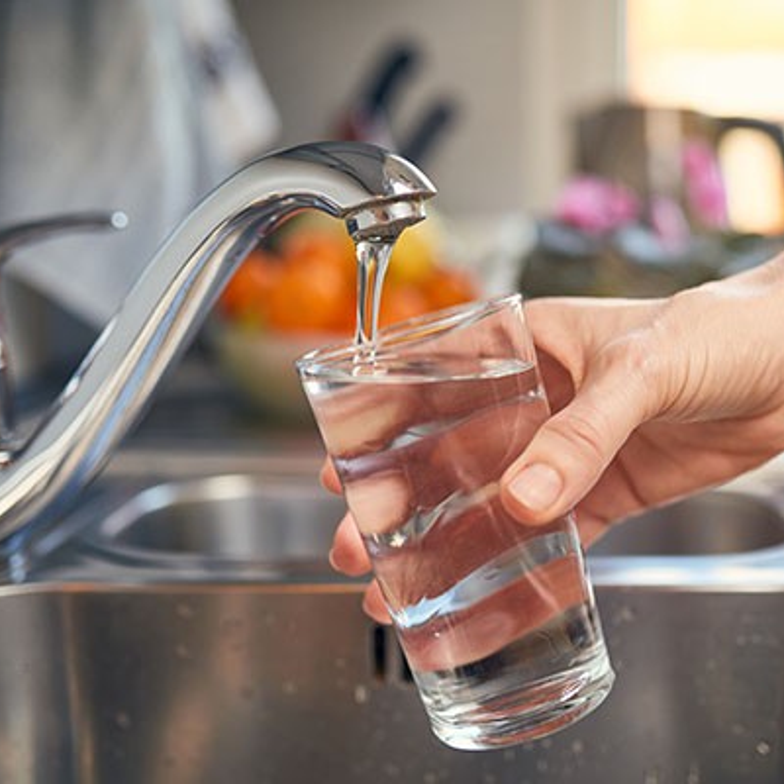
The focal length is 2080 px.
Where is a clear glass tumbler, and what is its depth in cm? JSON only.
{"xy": [455, 522], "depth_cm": 61.0}
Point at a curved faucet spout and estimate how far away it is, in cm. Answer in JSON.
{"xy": [169, 328], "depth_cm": 70.5}
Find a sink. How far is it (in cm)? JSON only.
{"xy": [310, 528], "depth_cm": 94.3}
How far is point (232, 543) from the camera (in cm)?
93.6
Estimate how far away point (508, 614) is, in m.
0.620
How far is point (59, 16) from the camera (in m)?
1.033
